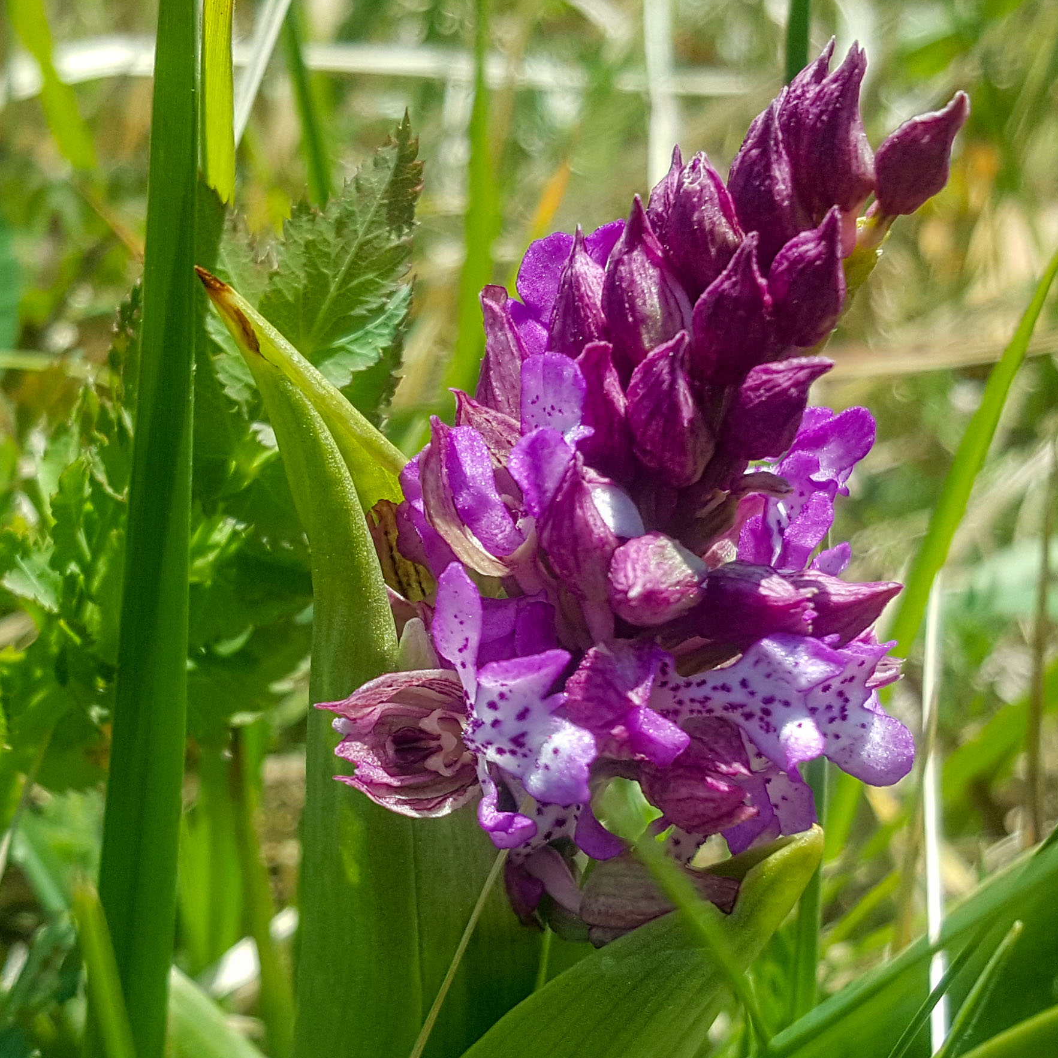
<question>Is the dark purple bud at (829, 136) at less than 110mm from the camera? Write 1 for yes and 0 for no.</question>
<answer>0</answer>
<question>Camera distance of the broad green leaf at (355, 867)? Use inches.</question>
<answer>approx. 6.0in</answer>
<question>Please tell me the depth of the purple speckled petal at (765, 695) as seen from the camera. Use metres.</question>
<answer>approx. 0.146m</answer>
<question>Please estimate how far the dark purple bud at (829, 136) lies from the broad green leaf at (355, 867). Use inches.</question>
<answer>approx. 2.3in</answer>
